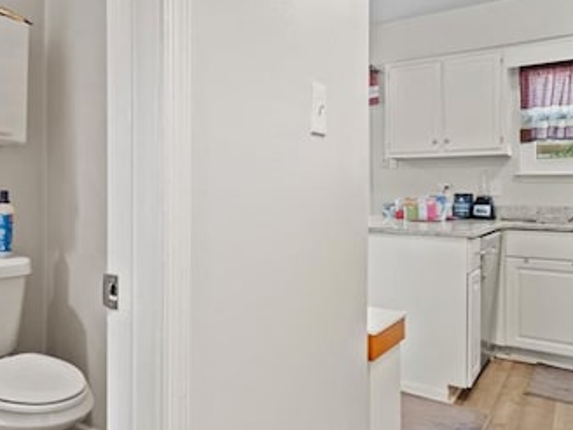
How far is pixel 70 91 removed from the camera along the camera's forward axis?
2188 millimetres

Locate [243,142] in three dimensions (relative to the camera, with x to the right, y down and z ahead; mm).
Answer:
(-84, -138, 970)

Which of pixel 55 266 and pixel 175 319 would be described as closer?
pixel 175 319

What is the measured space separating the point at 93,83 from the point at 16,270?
0.85 m

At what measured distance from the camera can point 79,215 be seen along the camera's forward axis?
2183 mm

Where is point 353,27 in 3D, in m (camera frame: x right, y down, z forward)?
(0.17, -0.51, 1.41)

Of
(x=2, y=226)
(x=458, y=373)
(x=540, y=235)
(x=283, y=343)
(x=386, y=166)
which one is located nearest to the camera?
(x=283, y=343)

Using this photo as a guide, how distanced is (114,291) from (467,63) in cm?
354

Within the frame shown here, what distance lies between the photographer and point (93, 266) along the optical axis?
7.05 feet

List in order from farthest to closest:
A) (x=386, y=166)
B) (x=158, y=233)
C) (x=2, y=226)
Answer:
(x=386, y=166), (x=2, y=226), (x=158, y=233)

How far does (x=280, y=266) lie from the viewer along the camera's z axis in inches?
43.4

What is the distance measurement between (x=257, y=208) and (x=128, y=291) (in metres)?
0.32

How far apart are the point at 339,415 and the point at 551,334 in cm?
248

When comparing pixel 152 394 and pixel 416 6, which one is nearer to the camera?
pixel 152 394

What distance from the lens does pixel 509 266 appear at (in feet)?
11.6

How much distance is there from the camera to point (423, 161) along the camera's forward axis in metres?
4.12

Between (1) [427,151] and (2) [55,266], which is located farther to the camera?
(1) [427,151]

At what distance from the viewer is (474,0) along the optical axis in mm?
3657

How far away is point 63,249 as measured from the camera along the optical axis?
2.24m

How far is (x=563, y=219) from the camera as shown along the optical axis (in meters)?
3.74

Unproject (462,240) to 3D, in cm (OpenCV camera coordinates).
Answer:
(85, 12, 279)

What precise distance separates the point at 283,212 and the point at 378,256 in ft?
6.49

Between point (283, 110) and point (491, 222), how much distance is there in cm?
283
